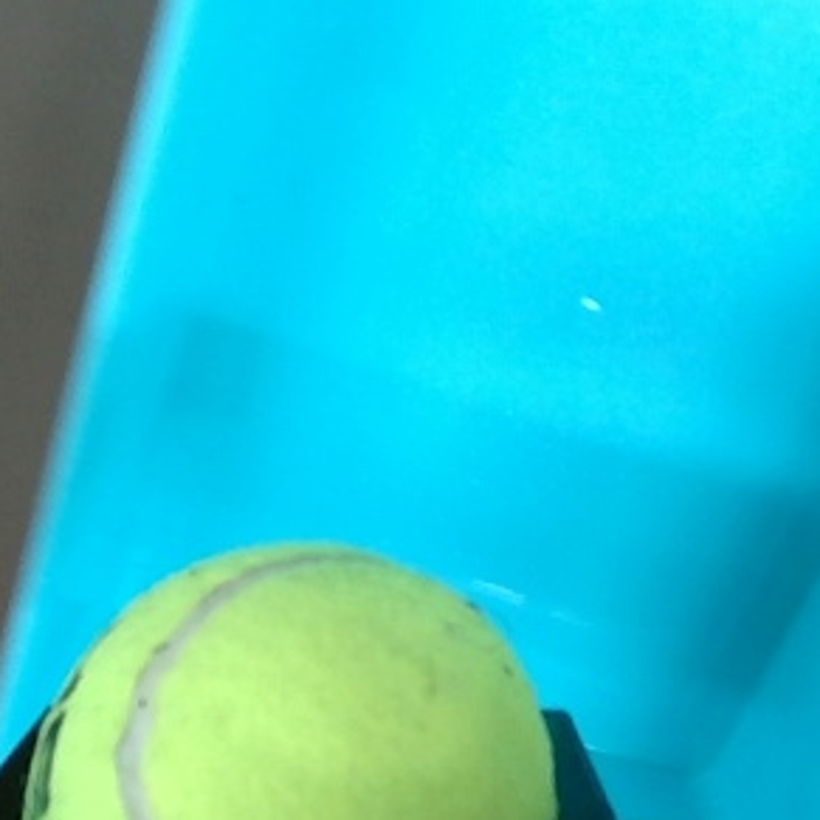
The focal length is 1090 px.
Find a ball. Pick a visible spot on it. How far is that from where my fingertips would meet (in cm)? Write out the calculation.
Where the fingertips would meet: at (315, 760), depth ≈ 16.4 cm
Ball: at (288, 796), depth ≈ 11.6 cm
Ahead = object depth - fingertip depth = 11.6 - 16.4 = -4.8 cm
Right of the fingertips ≈ 0.0 cm
Down from the fingertips ≈ -1.4 cm
Straight-line distance = √(ahead² + right² + down²) = √((-4.8)² + 0.0² + (-1.4)²) = 5.0 cm
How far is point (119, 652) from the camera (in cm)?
13.0
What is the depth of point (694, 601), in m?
0.36
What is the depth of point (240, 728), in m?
0.12
